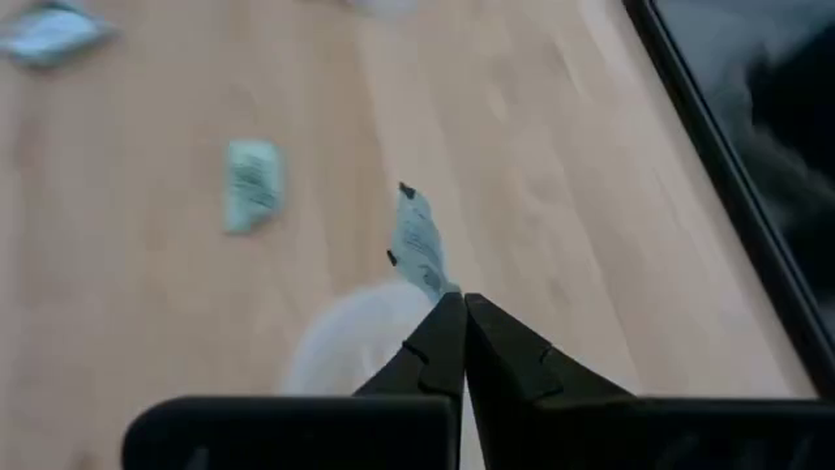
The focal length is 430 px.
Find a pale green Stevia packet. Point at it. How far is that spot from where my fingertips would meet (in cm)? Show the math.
Where the fingertips would meet: at (462, 310), depth: about 10.9 cm
Pale green Stevia packet: at (253, 156), depth: about 25.7 cm
Forward = object depth - fingertip depth = 25.7 - 10.9 = 14.8 cm
Right of the fingertips: about -11.2 cm
Down from the fingertips: about -6.8 cm
Straight-line distance = sqrt(forward^2 + right^2 + down^2) = sqrt(14.8^2 + (-11.2)^2 + (-6.8)^2) = 19.8 cm
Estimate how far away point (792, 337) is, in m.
0.338
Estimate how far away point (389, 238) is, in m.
0.265
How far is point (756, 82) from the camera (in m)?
0.429
